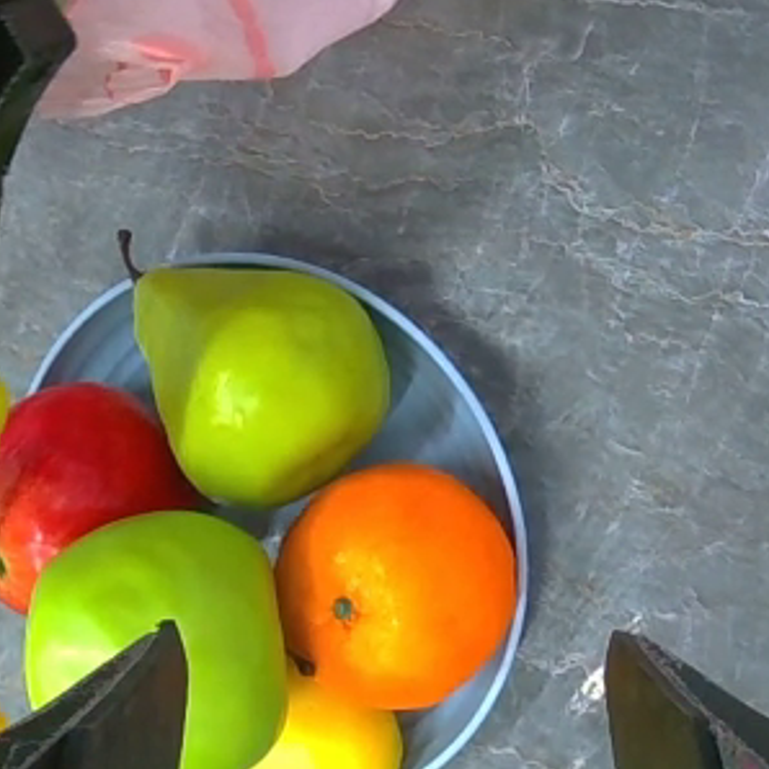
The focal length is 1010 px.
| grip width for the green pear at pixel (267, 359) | 71 millimeters |
